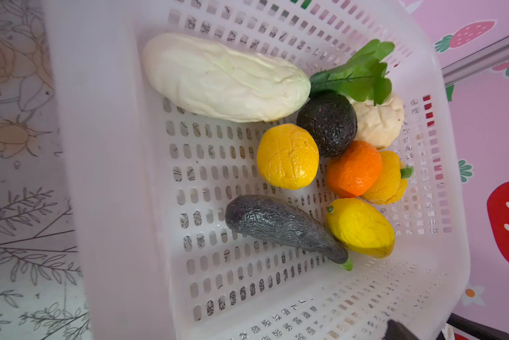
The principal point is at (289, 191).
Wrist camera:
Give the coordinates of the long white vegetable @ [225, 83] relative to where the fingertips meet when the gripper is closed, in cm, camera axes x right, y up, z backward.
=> [-3.6, 12.6, -5.8]
